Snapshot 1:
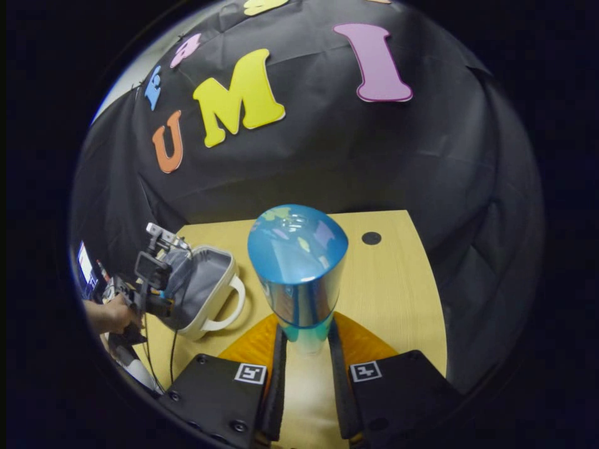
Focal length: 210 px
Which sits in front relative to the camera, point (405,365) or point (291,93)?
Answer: point (405,365)
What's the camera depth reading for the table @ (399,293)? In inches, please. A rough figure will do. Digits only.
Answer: 15
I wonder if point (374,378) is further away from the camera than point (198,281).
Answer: no
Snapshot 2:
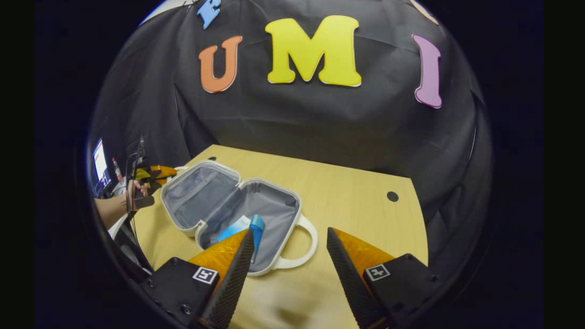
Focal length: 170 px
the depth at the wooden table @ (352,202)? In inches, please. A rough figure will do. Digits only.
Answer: 21
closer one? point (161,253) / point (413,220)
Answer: point (161,253)
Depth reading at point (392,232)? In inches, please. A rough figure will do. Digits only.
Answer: 16
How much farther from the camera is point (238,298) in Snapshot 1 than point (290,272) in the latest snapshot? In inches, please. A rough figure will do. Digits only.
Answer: 5
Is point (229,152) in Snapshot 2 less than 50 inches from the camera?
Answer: yes
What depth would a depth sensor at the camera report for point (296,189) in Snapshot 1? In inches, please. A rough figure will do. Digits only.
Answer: 27
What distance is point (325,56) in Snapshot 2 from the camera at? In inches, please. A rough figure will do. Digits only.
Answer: 20
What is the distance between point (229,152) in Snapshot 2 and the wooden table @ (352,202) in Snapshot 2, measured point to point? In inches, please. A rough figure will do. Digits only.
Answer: 24
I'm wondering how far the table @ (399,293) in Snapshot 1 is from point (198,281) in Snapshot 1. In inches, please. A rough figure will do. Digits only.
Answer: 20
